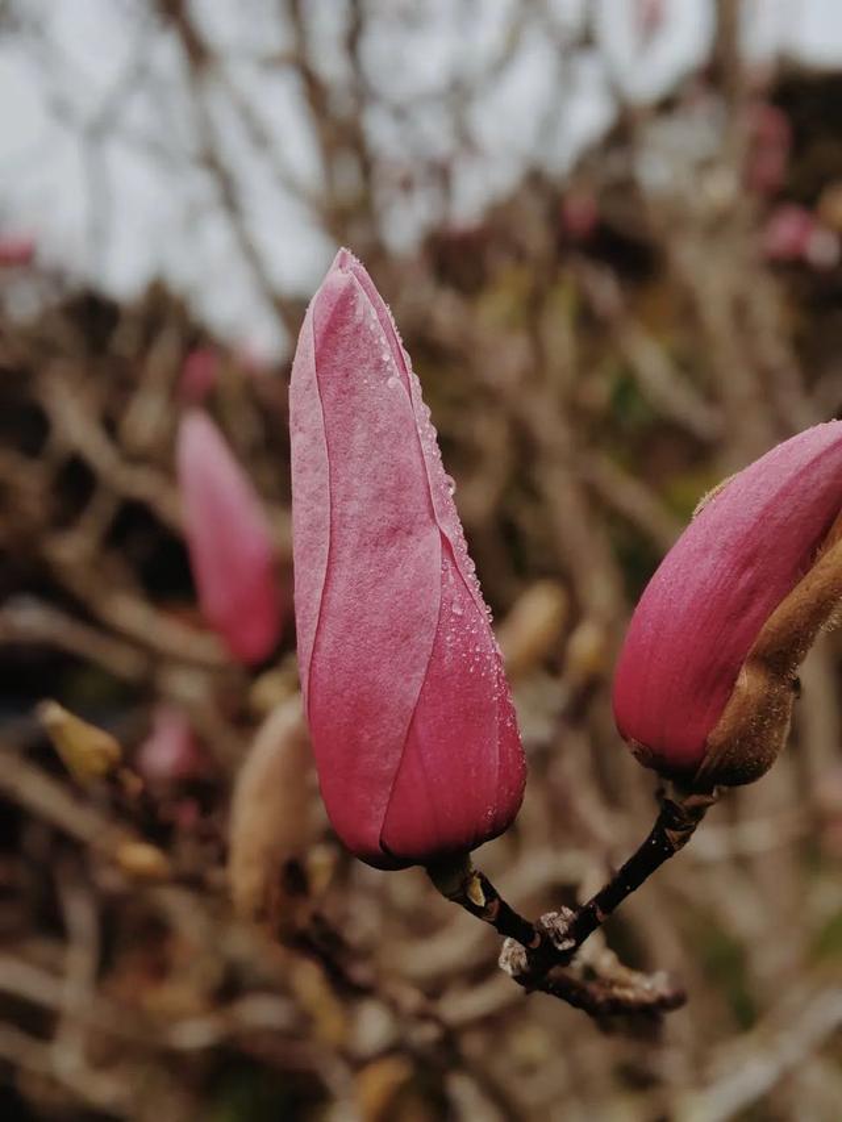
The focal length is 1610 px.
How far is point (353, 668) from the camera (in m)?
0.207
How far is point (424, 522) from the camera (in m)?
0.205
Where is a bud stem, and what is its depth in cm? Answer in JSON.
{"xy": [583, 921], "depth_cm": 21.9}
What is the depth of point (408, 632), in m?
0.205
